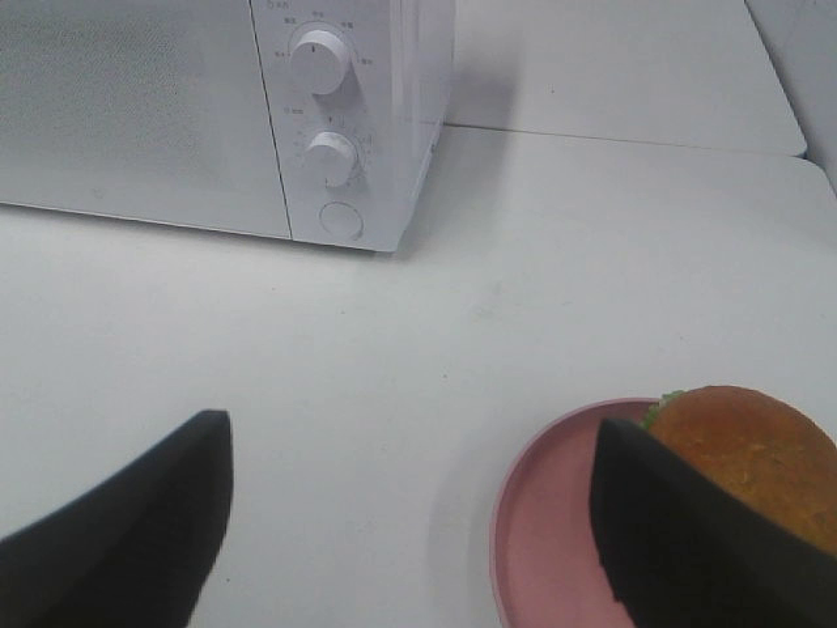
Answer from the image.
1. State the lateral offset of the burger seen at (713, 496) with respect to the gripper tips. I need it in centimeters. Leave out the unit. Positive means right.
4.1
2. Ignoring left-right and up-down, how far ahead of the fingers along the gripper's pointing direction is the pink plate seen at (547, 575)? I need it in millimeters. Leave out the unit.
179
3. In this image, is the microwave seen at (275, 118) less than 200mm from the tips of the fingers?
No.
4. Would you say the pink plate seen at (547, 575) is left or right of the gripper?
right
